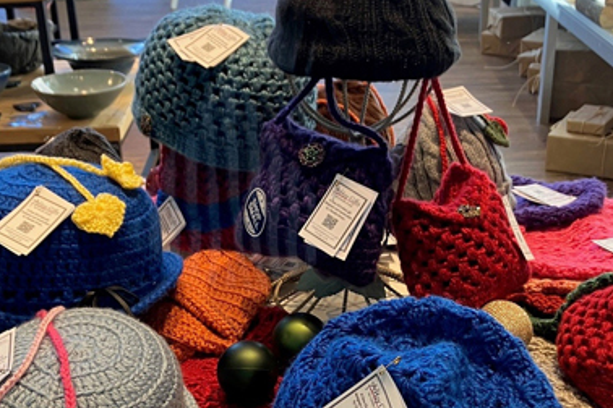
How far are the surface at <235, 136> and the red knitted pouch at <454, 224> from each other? 29.5 cm
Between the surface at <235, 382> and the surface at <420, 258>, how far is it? 23.5 cm
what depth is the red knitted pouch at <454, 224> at 114.9 cm
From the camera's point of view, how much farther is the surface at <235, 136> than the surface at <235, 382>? 18.5 cm
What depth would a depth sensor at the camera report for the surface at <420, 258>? 116.8 cm
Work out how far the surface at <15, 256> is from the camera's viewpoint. 109.5 cm
